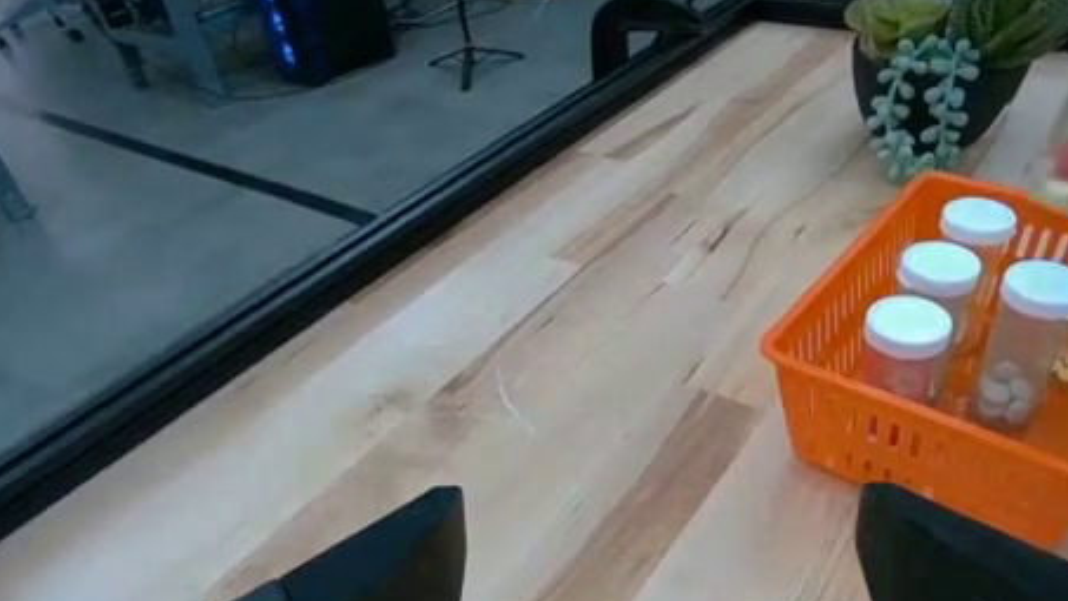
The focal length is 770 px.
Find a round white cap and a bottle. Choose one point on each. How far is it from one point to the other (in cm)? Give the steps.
Round white cap: at (911, 324), depth ≈ 24.6 cm
Bottle: at (1043, 293), depth ≈ 25.2 cm
Gap across the image ≈ 4.8 cm
Depth gap = 25.2 − 24.6 = 0.6 cm
Total distance = √(gap across the image² + depth gap²) = √(4.8² + 0.6²) = 4.8 cm
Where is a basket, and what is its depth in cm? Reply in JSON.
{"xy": [1026, 481], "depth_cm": 21.7}
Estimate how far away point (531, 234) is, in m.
0.44
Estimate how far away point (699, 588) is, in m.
0.25
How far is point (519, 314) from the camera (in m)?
0.38
